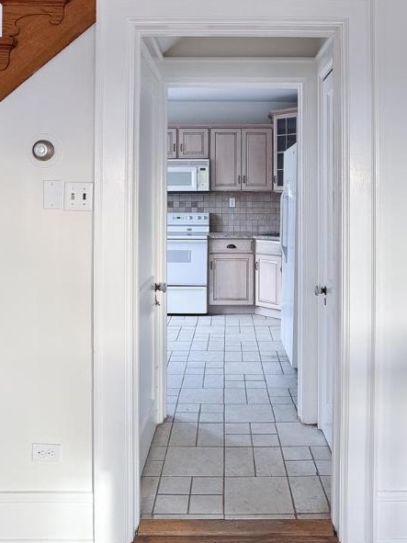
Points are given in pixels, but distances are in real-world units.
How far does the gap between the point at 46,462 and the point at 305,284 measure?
5.57 ft

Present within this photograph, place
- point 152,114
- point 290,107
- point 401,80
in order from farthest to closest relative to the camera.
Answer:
point 290,107 → point 152,114 → point 401,80

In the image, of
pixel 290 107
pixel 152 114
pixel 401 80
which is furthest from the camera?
pixel 290 107

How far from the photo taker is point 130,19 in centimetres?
188

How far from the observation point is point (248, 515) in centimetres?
215

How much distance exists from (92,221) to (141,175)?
58 centimetres

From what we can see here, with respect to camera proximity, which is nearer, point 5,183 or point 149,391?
point 5,183

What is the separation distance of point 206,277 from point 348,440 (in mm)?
4270

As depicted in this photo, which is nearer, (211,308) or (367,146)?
(367,146)

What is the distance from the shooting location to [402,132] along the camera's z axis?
186 centimetres

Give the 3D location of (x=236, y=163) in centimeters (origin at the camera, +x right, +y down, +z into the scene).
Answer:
(42, -136, 625)

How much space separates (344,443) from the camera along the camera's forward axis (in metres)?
1.95

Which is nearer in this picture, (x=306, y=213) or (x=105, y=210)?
(x=105, y=210)

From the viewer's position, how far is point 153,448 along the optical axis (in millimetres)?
2787

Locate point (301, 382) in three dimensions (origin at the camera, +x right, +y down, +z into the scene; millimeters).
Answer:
(601, 678, 3051)

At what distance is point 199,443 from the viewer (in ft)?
9.32

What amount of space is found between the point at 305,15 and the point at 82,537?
218cm

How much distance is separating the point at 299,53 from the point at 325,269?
4.14 feet

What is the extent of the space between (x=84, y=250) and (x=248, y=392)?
203 cm

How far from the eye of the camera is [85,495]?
199 centimetres

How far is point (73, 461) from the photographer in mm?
2001

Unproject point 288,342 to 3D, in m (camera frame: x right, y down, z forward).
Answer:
(0.70, 0.59, 4.15)

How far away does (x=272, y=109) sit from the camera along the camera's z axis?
20.6 feet
